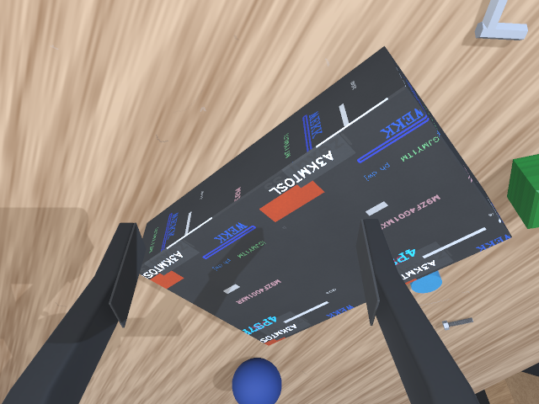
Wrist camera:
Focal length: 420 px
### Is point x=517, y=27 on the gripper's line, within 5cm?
no

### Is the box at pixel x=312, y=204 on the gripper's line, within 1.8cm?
no

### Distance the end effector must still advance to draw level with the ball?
~4.7cm

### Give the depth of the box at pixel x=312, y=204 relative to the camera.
~19.1cm

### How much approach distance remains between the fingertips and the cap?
~7.0cm

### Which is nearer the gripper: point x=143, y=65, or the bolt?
point x=143, y=65

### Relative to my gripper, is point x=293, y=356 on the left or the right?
right

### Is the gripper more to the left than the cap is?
yes

